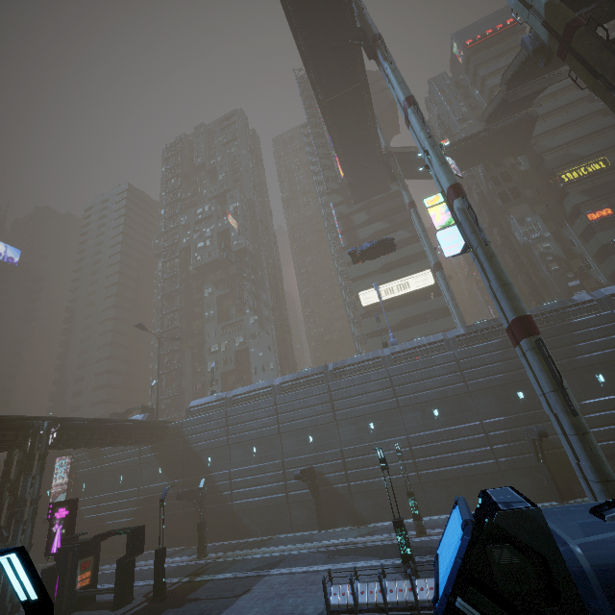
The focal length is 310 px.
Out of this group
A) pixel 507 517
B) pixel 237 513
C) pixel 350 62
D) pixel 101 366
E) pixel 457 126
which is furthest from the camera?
pixel 101 366

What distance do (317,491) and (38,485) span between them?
21766mm

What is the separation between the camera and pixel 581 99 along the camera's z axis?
4144cm

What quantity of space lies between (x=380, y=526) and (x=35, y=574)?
1064 inches

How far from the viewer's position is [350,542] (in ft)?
70.3

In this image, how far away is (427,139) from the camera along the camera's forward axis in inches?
819

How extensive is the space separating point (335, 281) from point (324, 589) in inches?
2734

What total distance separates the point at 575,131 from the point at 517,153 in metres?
6.74

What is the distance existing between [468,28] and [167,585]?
82523 mm

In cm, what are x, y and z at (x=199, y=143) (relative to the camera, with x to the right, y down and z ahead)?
(-2705, -4099, 7694)

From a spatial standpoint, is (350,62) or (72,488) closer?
(350,62)

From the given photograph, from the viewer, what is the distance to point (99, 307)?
71062mm

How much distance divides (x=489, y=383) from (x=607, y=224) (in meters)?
26.8

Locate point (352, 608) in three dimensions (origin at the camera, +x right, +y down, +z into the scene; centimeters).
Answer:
(179, 1206, 1231)

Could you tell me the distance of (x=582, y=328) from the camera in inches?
967

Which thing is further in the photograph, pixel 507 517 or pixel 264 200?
pixel 264 200

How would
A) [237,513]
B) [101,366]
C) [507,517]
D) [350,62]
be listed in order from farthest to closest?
[101,366] > [350,62] > [237,513] > [507,517]

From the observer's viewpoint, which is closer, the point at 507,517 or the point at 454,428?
the point at 507,517

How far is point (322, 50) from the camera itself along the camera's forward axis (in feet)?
99.7

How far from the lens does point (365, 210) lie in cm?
5012

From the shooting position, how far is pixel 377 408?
2811cm

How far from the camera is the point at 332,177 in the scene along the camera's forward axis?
171ft

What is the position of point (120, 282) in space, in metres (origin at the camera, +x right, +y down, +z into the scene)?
(-44.22, -5.80, 72.75)
